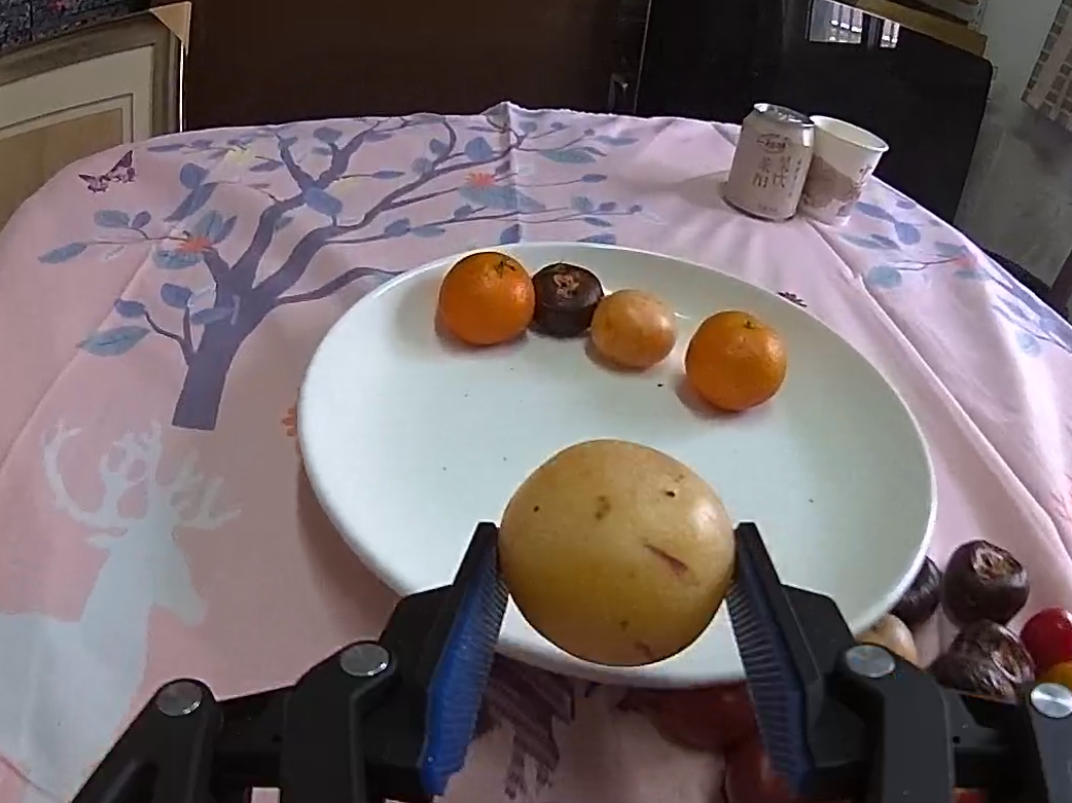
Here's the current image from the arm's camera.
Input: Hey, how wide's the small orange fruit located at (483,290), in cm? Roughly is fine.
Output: Roughly 4 cm.
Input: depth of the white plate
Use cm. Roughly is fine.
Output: Roughly 25 cm.
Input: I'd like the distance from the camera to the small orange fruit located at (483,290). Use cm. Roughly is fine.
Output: Roughly 28 cm.
